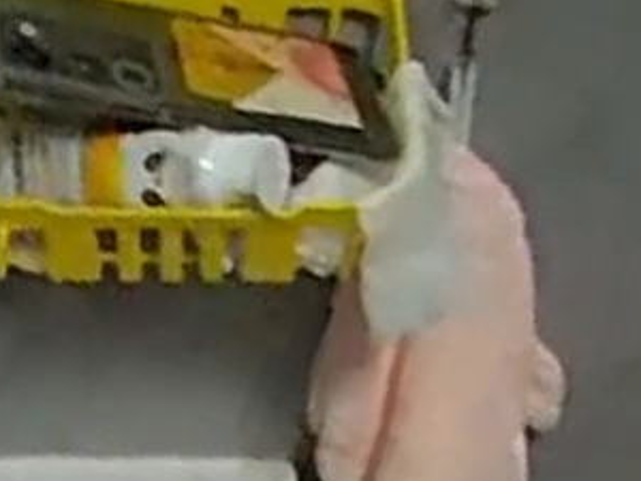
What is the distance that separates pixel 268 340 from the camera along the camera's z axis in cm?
80.5

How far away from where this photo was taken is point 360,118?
685 millimetres

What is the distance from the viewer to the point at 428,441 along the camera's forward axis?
807 mm

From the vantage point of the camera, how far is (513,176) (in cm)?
81.2

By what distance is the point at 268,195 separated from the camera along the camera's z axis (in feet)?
2.130

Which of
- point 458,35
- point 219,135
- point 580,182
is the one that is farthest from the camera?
point 580,182

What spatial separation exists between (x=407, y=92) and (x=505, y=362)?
0.184 metres

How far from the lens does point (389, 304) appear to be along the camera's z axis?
680 mm

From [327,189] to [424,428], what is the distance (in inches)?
7.16

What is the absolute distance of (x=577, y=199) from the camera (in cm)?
84.9

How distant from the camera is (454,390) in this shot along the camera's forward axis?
0.806 m

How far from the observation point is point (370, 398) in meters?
0.782

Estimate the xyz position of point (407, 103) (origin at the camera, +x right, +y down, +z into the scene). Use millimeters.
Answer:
(34, -55, 700)

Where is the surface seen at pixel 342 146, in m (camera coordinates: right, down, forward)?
(0.008, -0.037, 0.675)

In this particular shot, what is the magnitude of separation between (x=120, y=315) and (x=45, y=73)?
19.3 centimetres

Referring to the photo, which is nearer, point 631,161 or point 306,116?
point 306,116

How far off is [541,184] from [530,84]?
57 millimetres

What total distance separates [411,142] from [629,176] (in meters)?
0.197

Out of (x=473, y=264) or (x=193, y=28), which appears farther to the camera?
(x=473, y=264)

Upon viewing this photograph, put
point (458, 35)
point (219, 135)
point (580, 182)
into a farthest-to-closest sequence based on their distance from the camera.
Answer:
point (580, 182) > point (458, 35) > point (219, 135)

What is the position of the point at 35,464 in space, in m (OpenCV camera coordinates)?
(-0.148, 0.117, 0.877)

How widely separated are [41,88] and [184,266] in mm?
98
